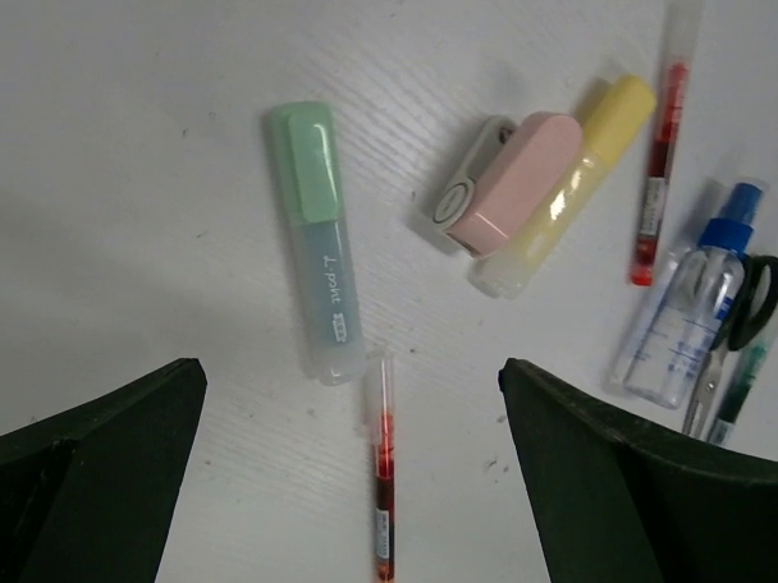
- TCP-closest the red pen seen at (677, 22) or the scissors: The red pen
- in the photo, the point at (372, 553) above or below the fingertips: Below
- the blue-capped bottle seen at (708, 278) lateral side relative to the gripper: Right
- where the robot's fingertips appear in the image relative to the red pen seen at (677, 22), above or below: Below
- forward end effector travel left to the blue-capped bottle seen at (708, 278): 99 mm
